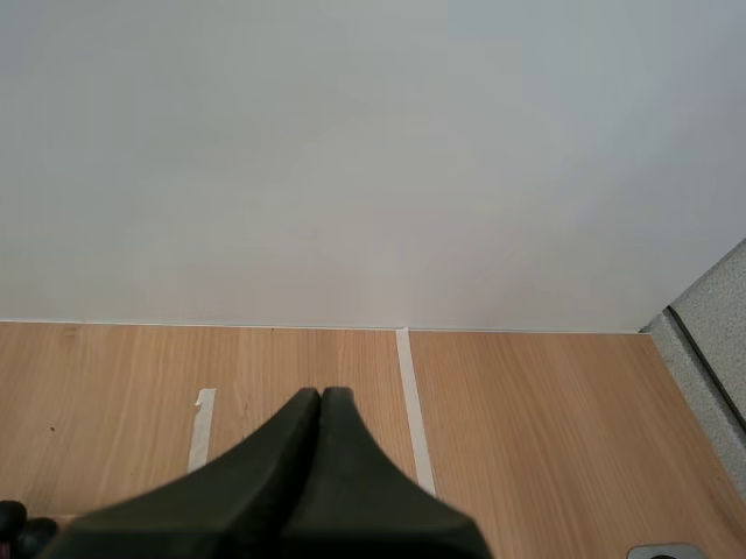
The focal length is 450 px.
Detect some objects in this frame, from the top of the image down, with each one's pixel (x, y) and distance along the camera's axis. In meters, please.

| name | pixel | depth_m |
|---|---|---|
| white tape strip | [198, 453] | 0.321 |
| white tape strip | [423, 466] | 0.344 |

